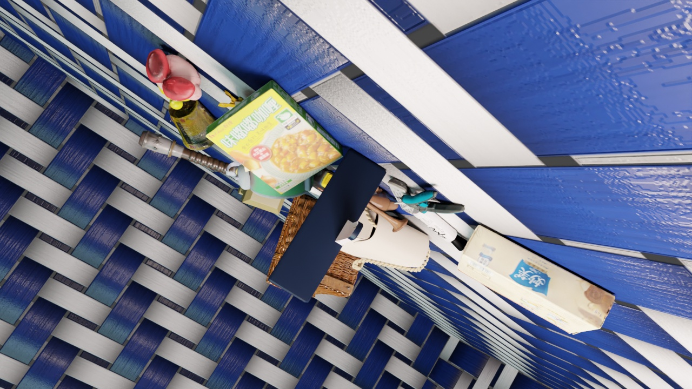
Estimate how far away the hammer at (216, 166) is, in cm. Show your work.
Opposite edges: (143, 131), (281, 206)
Actual size parallel to the image plane ≈ 35.3 cm
Size in pixels = √((281 - 143)² + (206 - 131)²) = 157 px
Focal length ≈ 500 px
Distance from the camera = focal length × actual size / size in pixels = 500 × 35.3 / 157 = 112.4 cm
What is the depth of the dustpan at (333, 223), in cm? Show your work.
Opposite edges: (368, 158), (286, 291)
Actual size parallel to the image plane ≈ 24.4 cm
Size in pixels = √((368 - 286)² + (291 - 158)²) = 156 px
Distance from the camera = focal length × actual size / size in pixels = 500 × 24.4 / 156 = 78.2 cm
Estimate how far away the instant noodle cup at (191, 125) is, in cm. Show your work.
Opposite edges: (183, 102), (207, 148)
Actual size parallel to the image plane ≈ 12.0 cm
Size in pixels = √((207 - 183)² + (148 - 102)²) = 52 px
Distance from the camera = focal length × actual size / size in pixels = 500 × 12.0 / 52 = 115.4 cm
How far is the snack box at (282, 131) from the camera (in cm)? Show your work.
Opposite edges: (237, 103), (311, 176)
Actual size parallel to the image plane ≈ 15.7 cm
Size in pixels = √((311 - 237)² + (176 - 103)²) = 104 px
Distance from the camera = focal length × actual size / size in pixels = 500 × 15.7 / 104 = 75.5 cm
